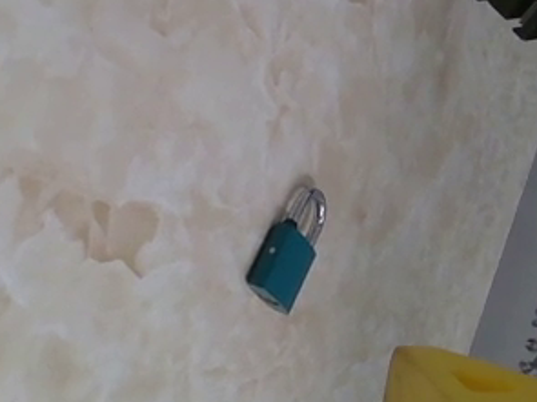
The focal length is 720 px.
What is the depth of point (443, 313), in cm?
62.0
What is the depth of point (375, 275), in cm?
47.7
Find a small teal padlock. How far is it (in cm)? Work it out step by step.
Position in the image: (277, 275)
Edge pixels: (264, 301), (318, 192)
Apparent size = √((318 − 264)² + (301 − 192)²) = 122 px
Physical size ≈ 6.4 cm
Distance from the camera = focal length × physical size ÷ apparent size = 720 × 6.4 ÷ 122 = 37.8 cm
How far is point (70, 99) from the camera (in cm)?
23.5
